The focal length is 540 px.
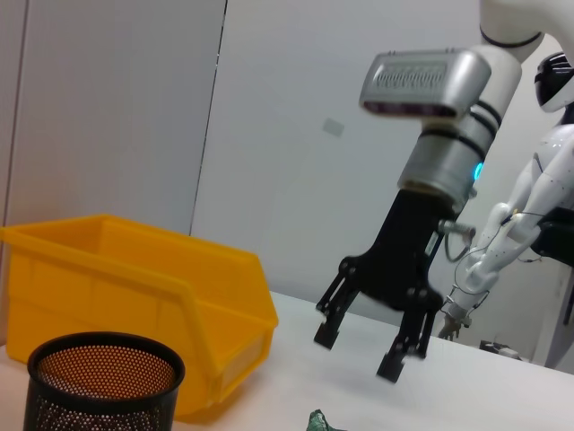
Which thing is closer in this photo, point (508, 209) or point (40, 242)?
point (40, 242)

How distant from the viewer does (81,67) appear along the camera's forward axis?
1.776 ft

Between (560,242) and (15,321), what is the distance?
179.0 cm

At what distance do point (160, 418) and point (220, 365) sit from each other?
13.0 centimetres

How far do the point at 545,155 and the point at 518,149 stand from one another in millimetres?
369

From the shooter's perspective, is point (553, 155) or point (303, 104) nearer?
point (303, 104)

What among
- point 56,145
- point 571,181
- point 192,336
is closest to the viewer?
point 192,336

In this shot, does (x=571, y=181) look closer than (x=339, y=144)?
No

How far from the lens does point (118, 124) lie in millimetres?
624

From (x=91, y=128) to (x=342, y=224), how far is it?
39.6 centimetres

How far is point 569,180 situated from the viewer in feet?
5.799

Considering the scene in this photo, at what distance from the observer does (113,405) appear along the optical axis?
10.51 inches

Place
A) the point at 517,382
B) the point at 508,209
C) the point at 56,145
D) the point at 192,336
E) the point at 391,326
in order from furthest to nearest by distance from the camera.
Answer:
the point at 508,209
the point at 391,326
the point at 517,382
the point at 56,145
the point at 192,336

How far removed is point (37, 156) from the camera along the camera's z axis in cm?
51.2

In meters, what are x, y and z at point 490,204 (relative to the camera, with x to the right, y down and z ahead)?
(0.876, -0.058, 2.302)

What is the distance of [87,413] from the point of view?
0.267 m

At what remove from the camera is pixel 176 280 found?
0.415 meters

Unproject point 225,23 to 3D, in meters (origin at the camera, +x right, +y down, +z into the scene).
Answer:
(-0.083, -0.291, 0.823)

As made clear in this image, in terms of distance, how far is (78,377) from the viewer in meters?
0.335

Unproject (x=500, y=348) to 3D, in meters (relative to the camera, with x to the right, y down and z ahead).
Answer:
(0.906, 0.541, 2.279)

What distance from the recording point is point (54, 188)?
54.4 centimetres

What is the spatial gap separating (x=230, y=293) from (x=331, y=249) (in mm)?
316

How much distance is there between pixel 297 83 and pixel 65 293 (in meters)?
0.487
